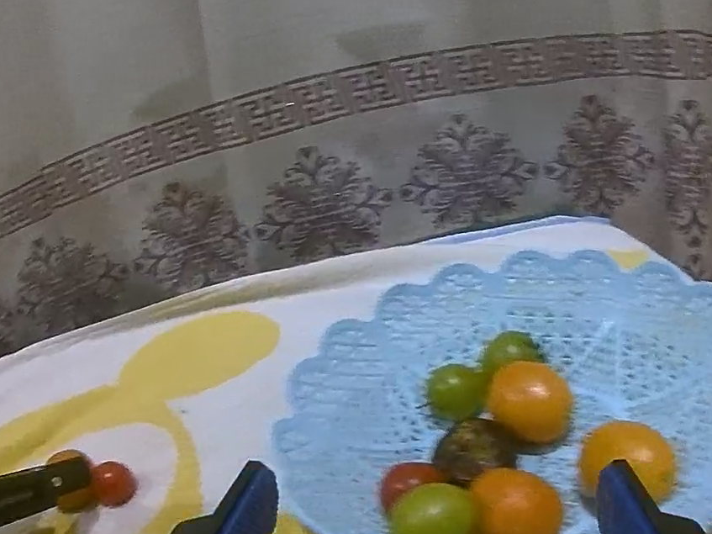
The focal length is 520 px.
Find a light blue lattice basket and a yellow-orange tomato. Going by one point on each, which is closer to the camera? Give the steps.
Light blue lattice basket: at (650, 343), depth: about 25.5 cm
Yellow-orange tomato: at (529, 400), depth: about 22.8 cm
Compare the depths: 22.8 < 25.5
Closer to the camera: yellow-orange tomato
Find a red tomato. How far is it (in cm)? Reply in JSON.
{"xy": [113, 480], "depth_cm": 25.1}
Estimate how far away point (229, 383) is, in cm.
34.3
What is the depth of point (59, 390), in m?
0.373
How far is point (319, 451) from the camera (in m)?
0.221
